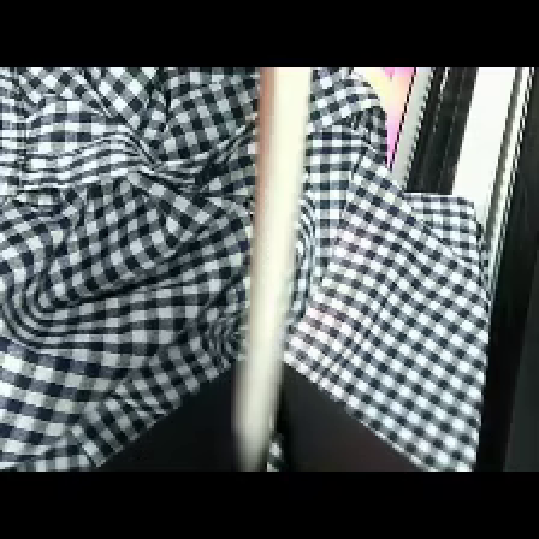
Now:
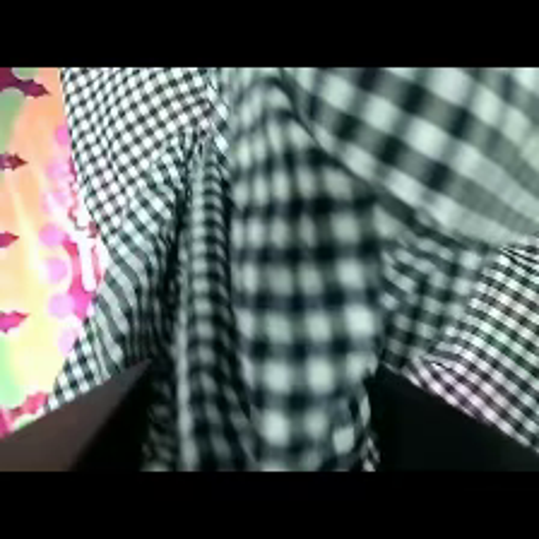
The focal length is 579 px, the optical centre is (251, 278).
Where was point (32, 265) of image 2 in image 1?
out of view
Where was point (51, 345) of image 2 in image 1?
out of view
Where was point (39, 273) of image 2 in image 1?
out of view
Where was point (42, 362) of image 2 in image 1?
out of view
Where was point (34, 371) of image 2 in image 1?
out of view
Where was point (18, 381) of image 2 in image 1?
out of view
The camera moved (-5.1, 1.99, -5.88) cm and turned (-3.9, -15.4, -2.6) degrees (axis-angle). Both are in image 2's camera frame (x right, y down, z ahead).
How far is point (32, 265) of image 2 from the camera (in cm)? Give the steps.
Same point in image 1: out of view, so can't triangulate
Depth: about 38.7 cm
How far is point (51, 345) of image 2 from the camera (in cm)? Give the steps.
Same point in image 1: out of view, so can't triangulate
Depth: about 37.7 cm
